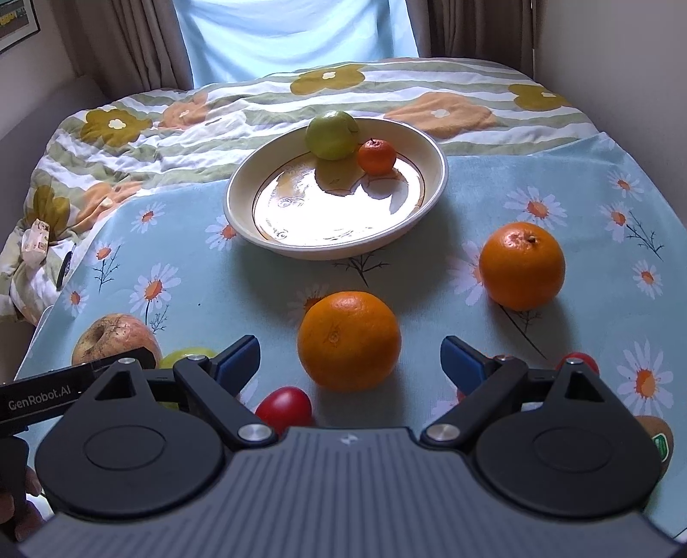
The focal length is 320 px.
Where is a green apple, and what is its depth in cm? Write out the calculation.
Location: (330, 134)
Edge pixels: (305, 135), (356, 135)
Span in pixels = 356 - 305 = 51 px
Physical span ~ 5.2 cm
Distance from the camera = focal length * physical span / span in pixels = 320 * 5.2 / 51 = 32.6 cm
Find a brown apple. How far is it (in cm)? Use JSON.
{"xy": [115, 334], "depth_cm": 16.5}
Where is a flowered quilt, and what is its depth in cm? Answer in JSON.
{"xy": [110, 153], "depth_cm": 88.3}
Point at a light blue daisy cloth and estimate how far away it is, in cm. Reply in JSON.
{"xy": [168, 260], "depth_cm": 28.5}
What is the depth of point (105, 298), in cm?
26.6
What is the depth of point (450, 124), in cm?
69.6
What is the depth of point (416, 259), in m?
0.243
